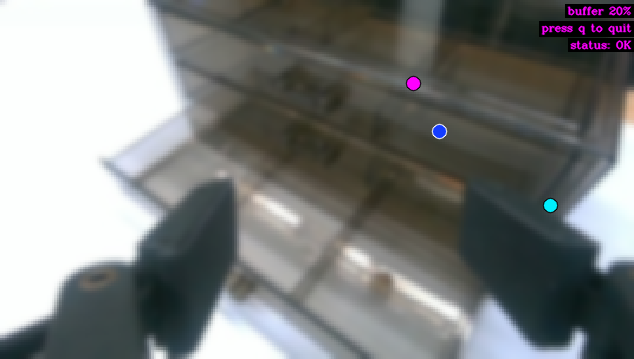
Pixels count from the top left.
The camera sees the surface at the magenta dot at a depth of 5.4 inches.
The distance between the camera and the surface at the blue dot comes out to 5.5 inches.
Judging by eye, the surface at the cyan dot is 5.1 inches from the camera.
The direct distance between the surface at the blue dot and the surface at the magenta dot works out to 0.9 inches.
